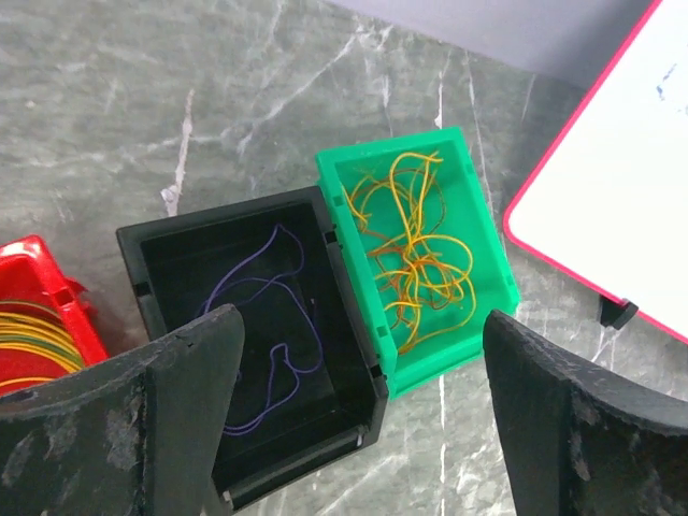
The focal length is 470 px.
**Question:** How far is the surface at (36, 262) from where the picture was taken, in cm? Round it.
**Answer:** 24 centimetres

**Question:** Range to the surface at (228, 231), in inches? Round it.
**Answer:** 12 inches

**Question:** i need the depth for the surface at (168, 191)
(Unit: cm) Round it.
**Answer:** 34 centimetres

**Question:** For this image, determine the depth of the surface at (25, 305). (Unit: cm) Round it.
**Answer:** 28 centimetres

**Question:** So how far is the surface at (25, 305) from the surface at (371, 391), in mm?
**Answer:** 207 millimetres

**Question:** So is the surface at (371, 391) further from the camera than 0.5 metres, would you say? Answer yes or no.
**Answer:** No

